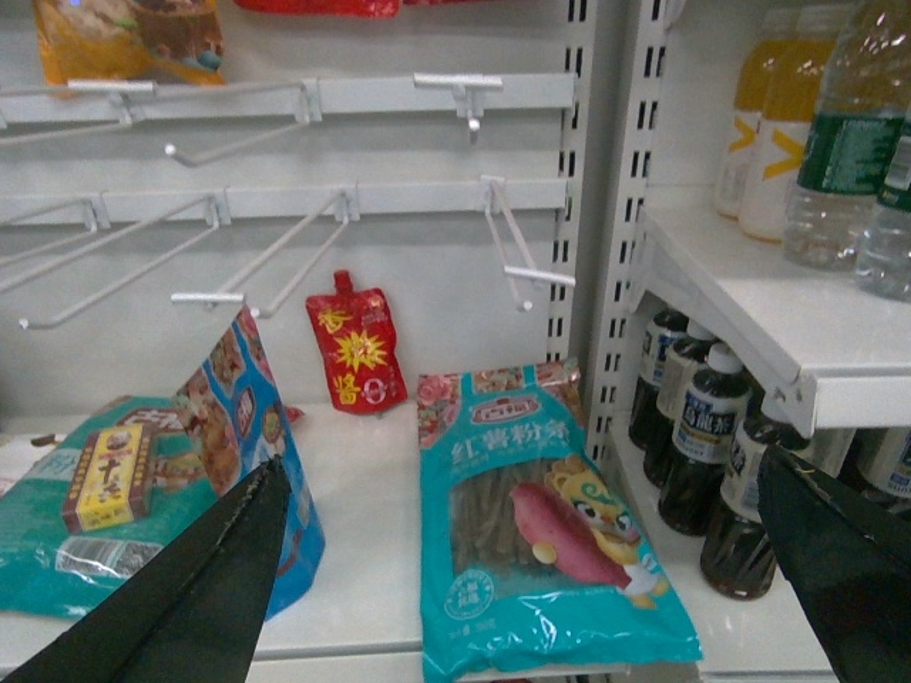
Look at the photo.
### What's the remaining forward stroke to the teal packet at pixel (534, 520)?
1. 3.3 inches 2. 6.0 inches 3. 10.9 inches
3.

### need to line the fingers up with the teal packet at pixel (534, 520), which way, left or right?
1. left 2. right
2.

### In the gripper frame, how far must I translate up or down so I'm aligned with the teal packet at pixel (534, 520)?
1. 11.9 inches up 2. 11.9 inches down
2.

